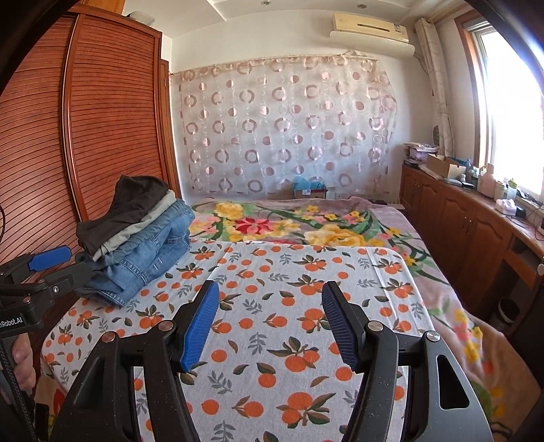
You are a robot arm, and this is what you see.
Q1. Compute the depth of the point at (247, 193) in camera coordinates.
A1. 2.21 m

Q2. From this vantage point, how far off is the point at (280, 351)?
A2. 0.28 m

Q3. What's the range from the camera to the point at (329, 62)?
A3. 1.49 m

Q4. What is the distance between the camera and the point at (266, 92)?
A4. 1.73 m

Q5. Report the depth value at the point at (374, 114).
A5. 1.67 m

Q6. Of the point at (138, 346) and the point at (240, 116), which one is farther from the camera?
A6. the point at (240, 116)

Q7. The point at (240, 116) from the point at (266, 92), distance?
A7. 0.35 m

